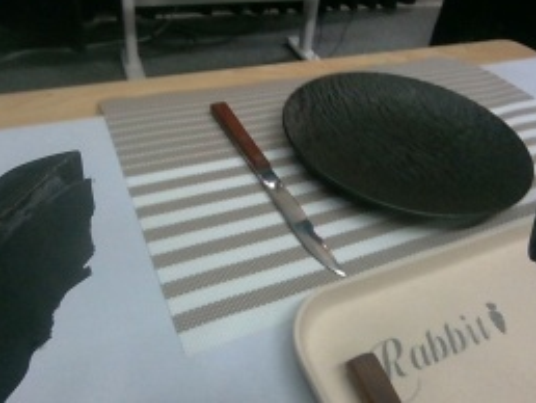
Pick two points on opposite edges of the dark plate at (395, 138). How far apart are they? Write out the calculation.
Real size ~ 20.3 cm
Opposite edges: (283, 110), (531, 180)
Apparent size = sqrt((531 - 283)**2 + (180 - 110)**2) = 258 px
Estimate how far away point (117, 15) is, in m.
2.047
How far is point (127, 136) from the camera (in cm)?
37.7
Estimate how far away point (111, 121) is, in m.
0.392
